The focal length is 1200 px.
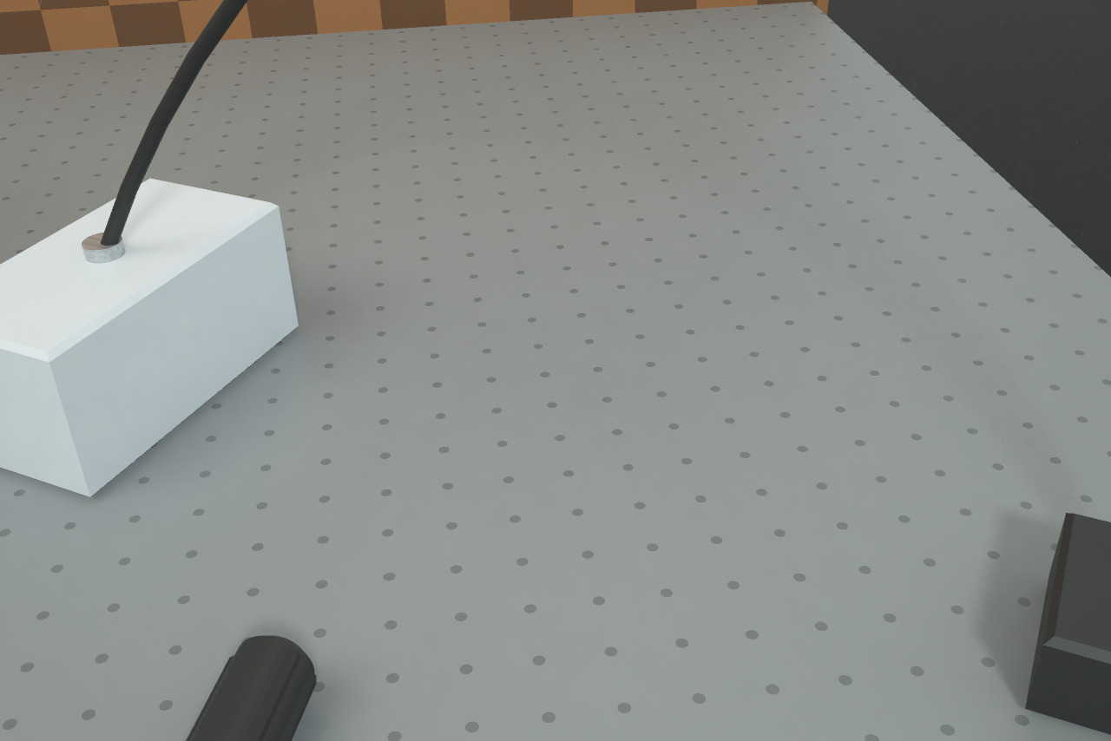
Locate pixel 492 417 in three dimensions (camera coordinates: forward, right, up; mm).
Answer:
(419, -22, -16)

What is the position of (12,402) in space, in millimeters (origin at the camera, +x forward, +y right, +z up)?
(375, -170, -10)

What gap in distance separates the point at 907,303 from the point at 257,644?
293mm

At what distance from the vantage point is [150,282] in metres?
0.391

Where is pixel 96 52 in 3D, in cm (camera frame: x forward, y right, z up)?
(75.9, -29.0, 20.1)

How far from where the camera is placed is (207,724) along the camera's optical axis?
0.922 feet

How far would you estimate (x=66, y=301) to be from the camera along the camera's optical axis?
38.2cm

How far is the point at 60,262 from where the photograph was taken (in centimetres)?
40.5

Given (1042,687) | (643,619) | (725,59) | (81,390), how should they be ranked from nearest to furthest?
(1042,687)
(643,619)
(81,390)
(725,59)

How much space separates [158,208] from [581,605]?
0.219 metres

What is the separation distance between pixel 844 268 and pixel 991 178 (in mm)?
122

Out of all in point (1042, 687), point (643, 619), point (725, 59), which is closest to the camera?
point (1042, 687)

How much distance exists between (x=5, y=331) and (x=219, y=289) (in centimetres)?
7.5

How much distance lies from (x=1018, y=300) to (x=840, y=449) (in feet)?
0.428

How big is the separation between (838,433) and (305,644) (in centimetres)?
18.9

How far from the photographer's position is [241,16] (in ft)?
2.519

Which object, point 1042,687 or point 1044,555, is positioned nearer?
point 1042,687

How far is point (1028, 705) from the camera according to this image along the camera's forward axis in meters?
0.304

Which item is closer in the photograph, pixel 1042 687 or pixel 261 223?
pixel 1042 687

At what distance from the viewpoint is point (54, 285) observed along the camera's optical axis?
15.41 inches

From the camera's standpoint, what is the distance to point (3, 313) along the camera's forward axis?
1.236ft

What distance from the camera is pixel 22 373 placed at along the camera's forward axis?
1.198ft

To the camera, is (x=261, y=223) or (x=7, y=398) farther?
(x=261, y=223)
